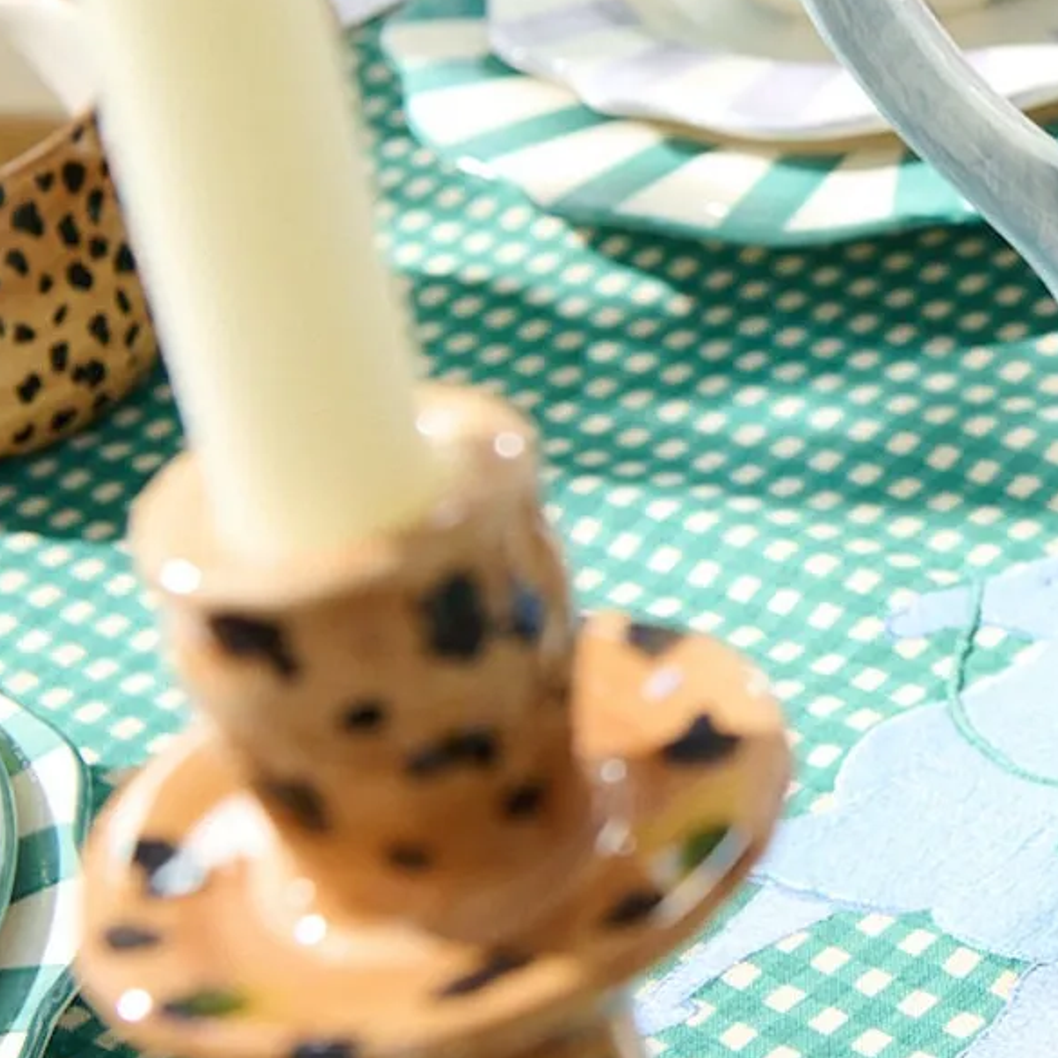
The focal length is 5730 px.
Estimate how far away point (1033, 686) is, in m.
1.007
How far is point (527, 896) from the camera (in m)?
0.666
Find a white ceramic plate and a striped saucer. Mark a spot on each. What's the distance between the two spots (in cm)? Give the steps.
White ceramic plate: at (738, 49), depth ~ 117.6 cm
Striped saucer: at (628, 151), depth ~ 115.6 cm
Difference in the image plane ~ 3.0 cm
Depth difference = 117.6 - 115.6 = 2.0 cm
Straight-line distance = sqrt(difference in the image plane**2 + depth difference**2) = sqrt(3.0**2 + 2.0**2) = 3.6 cm
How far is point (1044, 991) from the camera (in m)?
0.936
